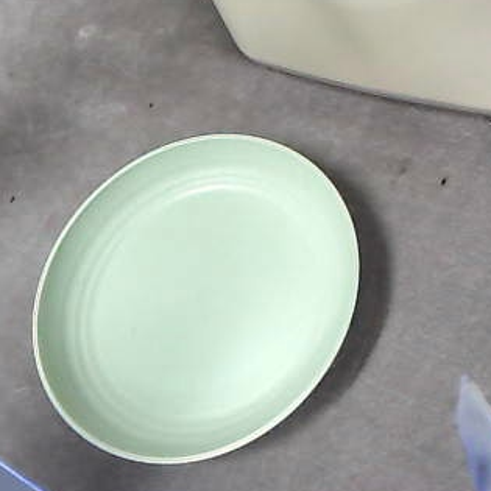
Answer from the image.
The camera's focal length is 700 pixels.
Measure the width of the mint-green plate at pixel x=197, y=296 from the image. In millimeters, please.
About 196mm
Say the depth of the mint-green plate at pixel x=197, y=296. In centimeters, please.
About 40.8cm
